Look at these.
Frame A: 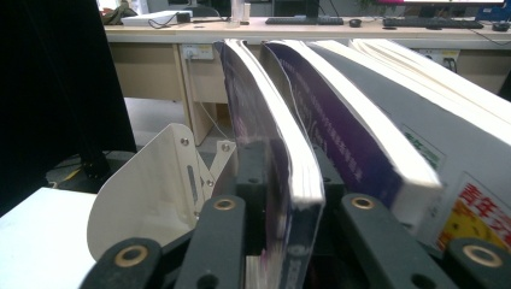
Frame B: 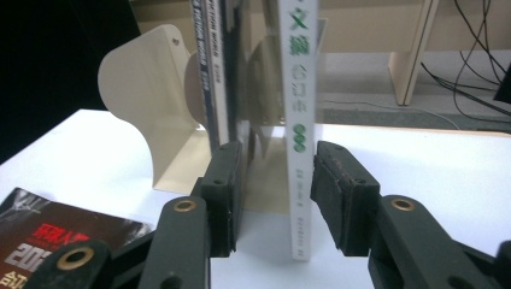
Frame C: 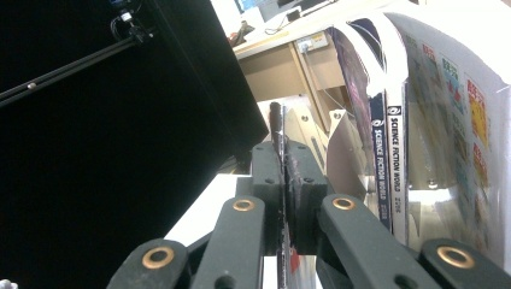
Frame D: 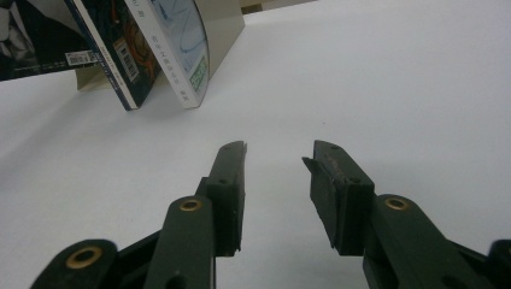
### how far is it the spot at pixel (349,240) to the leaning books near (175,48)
19.7cm

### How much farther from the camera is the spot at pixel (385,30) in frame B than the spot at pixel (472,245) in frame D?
119.8cm

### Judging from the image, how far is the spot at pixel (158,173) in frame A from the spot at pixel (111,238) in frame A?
7.7cm

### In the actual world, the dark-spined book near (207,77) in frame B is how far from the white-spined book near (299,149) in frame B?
7.2cm

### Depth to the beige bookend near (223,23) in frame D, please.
30.8cm

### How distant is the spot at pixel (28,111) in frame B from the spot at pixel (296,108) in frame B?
150.0cm

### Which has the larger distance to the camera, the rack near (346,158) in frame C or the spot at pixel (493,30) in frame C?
The rack near (346,158) in frame C

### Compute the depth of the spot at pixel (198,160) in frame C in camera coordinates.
162.4cm

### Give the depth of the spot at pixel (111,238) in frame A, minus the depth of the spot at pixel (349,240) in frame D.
13.4cm

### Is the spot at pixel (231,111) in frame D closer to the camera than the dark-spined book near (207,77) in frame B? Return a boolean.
False

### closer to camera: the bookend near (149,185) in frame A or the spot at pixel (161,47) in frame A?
The bookend near (149,185) in frame A

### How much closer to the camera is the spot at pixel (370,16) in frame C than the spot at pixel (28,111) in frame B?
96.5cm

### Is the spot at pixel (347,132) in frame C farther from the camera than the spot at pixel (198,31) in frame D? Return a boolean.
True

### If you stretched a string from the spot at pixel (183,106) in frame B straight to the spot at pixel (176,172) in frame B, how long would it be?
11.0cm

